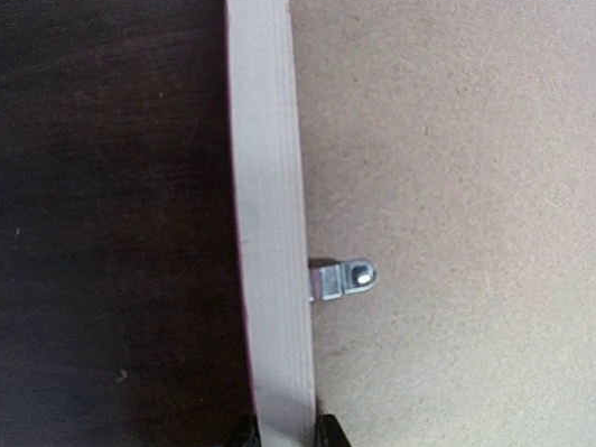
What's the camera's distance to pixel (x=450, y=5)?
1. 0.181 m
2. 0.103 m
2
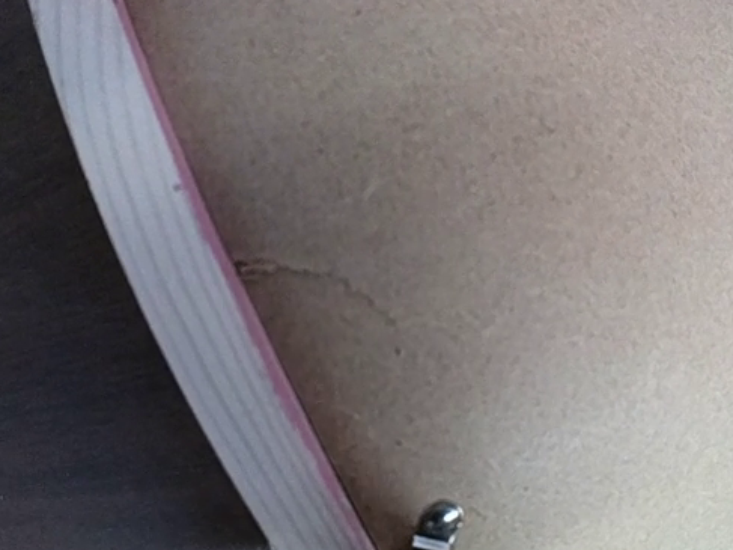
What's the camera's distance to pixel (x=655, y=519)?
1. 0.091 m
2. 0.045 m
1
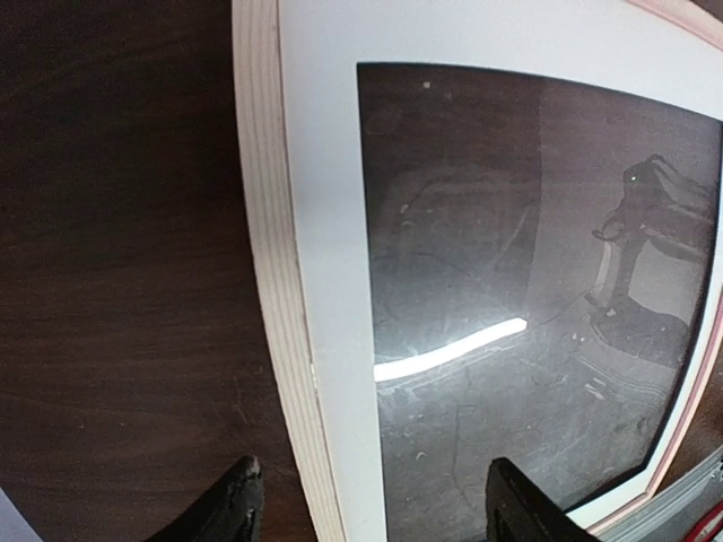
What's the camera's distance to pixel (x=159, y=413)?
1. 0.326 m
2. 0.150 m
2
